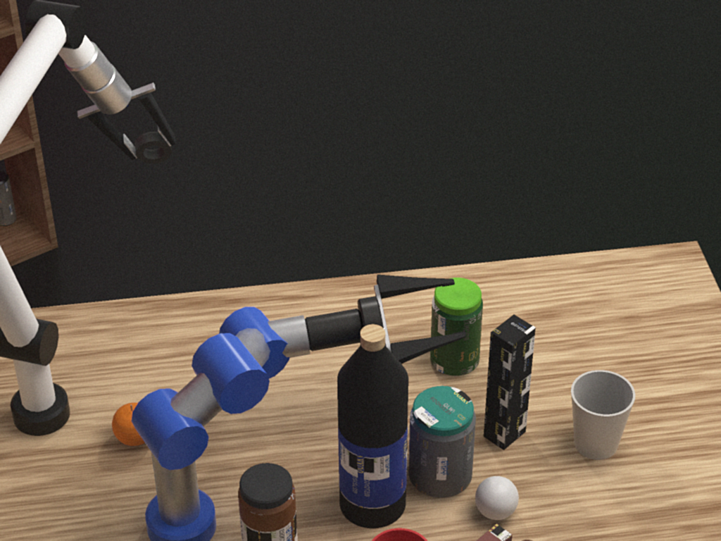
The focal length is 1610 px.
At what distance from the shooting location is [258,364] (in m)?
1.960

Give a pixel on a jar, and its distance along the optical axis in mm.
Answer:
[441,442], 2058 mm

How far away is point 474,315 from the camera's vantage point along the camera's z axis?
223.2 cm

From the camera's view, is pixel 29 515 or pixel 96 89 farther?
pixel 96 89

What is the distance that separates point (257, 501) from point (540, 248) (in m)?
2.017

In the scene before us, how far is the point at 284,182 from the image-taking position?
404.4cm

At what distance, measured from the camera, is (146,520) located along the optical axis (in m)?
2.071

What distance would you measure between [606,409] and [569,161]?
1.963 meters

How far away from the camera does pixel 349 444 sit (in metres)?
2.007

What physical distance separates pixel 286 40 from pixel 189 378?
235.2 cm

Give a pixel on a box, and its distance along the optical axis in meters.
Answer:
(508, 381), 2.111 meters

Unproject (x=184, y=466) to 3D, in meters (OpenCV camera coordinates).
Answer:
(-0.216, 0.240, 1.972)

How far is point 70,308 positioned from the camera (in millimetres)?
2416

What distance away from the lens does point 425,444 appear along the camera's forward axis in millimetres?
2070

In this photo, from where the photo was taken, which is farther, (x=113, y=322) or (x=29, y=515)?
(x=113, y=322)

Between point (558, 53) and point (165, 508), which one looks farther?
point (558, 53)

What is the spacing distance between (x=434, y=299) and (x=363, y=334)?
34.7 centimetres

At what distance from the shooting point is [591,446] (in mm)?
2167

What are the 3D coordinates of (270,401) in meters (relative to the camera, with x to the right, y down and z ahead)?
(-0.126, 0.184, 2.271)
